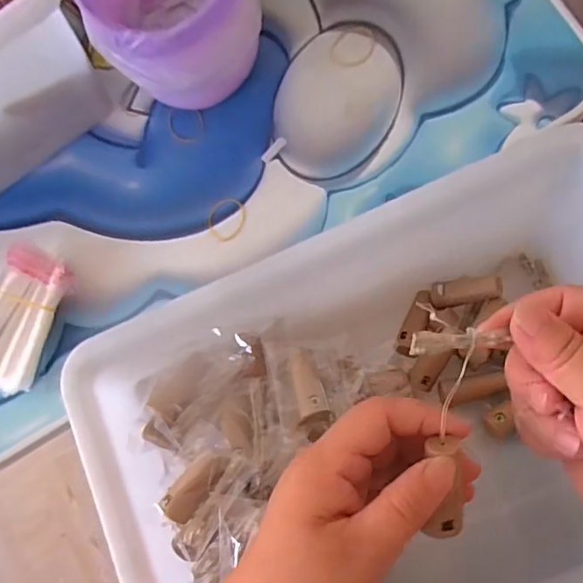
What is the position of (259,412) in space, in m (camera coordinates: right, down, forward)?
(-0.020, 0.084, 0.360)

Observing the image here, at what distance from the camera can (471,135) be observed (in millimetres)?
413

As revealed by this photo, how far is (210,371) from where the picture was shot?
378 mm

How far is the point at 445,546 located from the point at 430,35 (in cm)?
37.5

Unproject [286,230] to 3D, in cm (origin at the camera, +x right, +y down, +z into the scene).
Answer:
(-0.1, -3.9, 42.5)

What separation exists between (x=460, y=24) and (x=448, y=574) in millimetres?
402

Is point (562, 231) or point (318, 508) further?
point (562, 231)

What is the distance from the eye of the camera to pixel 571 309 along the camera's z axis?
0.769ft

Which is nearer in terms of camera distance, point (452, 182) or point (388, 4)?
point (452, 182)

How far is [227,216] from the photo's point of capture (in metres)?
0.434

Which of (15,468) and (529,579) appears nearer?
(529,579)

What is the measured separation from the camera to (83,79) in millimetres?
451

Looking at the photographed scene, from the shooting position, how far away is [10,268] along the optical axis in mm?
431

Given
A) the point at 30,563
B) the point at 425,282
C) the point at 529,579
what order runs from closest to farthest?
1. the point at 529,579
2. the point at 425,282
3. the point at 30,563

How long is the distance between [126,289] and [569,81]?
352mm

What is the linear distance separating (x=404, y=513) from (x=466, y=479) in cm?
5.1

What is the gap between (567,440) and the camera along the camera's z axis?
0.718 feet

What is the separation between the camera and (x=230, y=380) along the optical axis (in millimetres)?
368

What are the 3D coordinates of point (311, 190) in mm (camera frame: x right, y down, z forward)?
(18, -67, 430)

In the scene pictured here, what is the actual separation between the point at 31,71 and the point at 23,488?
85.0 cm

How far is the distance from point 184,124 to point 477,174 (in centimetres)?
23.2

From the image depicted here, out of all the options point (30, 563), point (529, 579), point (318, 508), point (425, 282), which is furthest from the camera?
point (30, 563)

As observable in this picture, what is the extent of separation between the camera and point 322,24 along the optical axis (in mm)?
475
